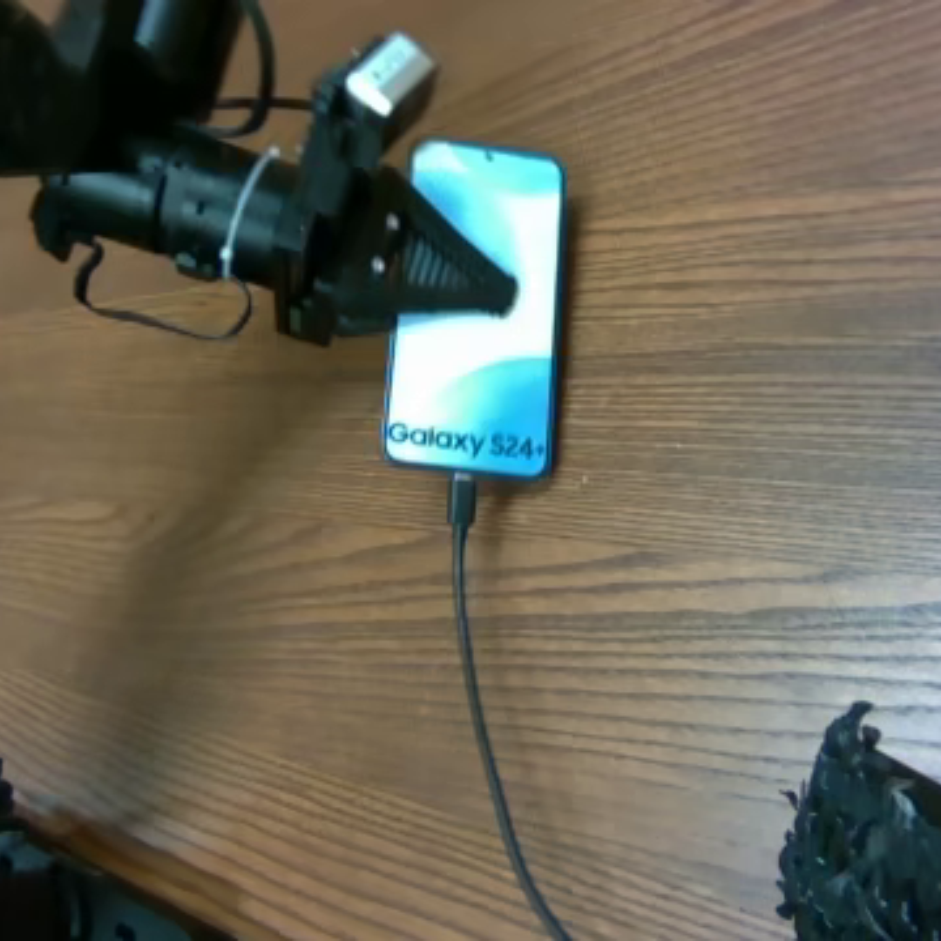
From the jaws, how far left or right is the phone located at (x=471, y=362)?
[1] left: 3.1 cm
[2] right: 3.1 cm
2
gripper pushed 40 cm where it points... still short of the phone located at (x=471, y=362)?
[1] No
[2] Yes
1
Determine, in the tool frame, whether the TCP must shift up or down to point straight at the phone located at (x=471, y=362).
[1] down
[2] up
1
